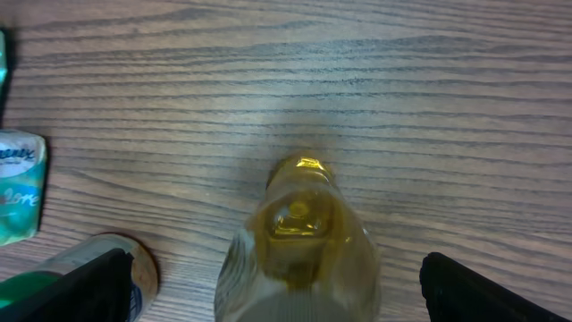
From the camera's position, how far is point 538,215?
190 mm

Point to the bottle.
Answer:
[299,236]

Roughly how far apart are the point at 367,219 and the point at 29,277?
192mm

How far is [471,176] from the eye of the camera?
0.624 feet

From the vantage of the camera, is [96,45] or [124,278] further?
[96,45]

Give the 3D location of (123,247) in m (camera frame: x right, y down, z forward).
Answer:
(-0.108, 0.059, 0.194)

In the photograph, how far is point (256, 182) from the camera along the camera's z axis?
7.83 inches

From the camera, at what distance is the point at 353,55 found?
0.614 feet

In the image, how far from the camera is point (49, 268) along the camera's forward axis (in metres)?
0.151

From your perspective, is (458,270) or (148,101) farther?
(148,101)

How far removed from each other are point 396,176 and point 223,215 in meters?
0.121

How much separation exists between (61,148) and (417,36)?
256 mm

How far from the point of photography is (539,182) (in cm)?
18.8

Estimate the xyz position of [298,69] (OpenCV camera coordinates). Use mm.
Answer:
(10, -59, 190)

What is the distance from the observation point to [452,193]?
19.2cm

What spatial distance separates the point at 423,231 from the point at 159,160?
0.187 meters

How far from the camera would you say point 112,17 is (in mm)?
194
